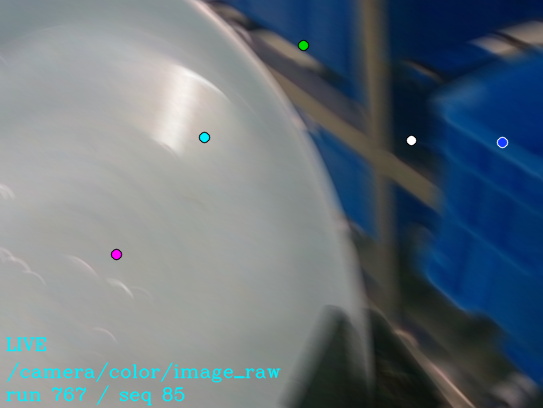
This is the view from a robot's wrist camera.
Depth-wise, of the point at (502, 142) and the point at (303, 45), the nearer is the point at (502, 142).
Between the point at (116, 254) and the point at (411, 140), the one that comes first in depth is the point at (116, 254).
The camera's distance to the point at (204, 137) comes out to 11.6 centimetres.
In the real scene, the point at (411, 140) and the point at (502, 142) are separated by 29.5 centimetres, point to point.
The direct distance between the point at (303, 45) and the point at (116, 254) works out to 65.3 centimetres.
